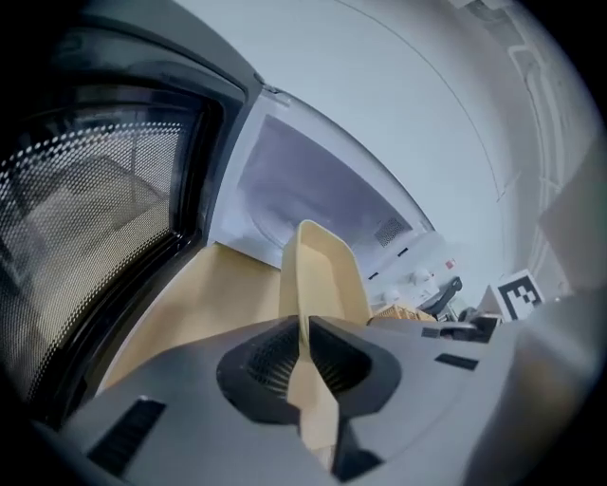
> How far away does the point at (x=380, y=229) sit from the point where this was shot?
29.3 centimeters
> At which pixel can you see any container, and how far away, in centimeters? Not visible? Then just say 'n/a'.
(x=323, y=275), 19.4 centimeters
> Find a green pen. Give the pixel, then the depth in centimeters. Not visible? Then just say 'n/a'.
n/a
